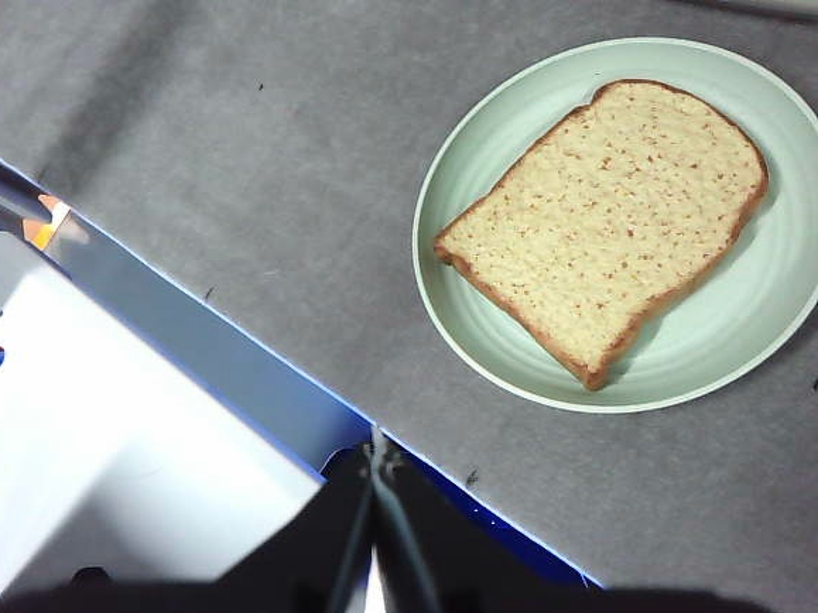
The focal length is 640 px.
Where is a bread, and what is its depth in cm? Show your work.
Position in the image: (602, 226)
Edges: (513, 317), (711, 107)
Size in pixels = √((711 - 513)² + (317 - 107)²) = 289 px
Real size ≈ 14.2 cm
Depth = focal length × real size / size in pixels = 640 × 14.2 / 289 = 31.4 cm
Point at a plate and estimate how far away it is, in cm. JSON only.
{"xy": [759, 295], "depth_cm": 29.7}
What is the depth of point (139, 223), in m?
0.475
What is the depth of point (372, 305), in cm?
38.1
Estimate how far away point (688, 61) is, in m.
0.326
